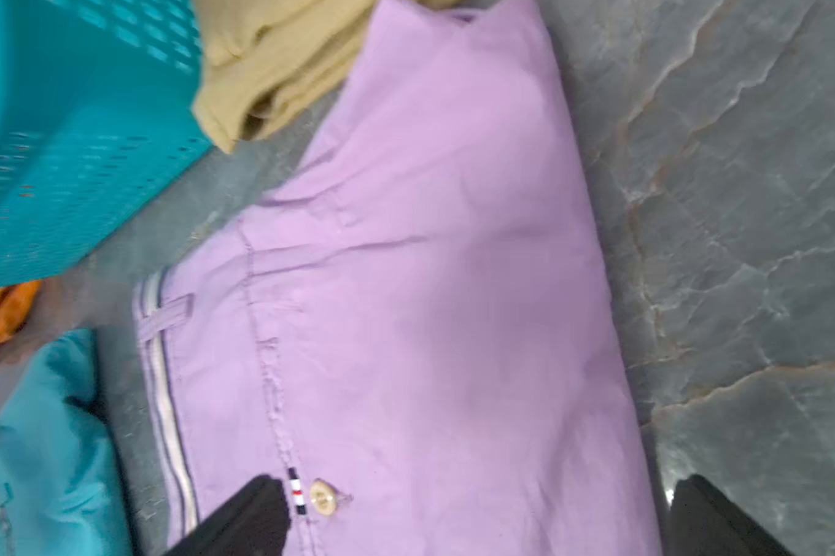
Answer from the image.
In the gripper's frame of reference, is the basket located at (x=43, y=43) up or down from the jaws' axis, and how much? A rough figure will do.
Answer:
Up 9 centimetres
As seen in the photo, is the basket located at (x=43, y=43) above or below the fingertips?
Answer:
Above
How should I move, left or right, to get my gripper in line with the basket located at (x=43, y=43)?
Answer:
Left
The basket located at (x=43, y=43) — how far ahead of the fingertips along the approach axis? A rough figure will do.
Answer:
About 10 centimetres
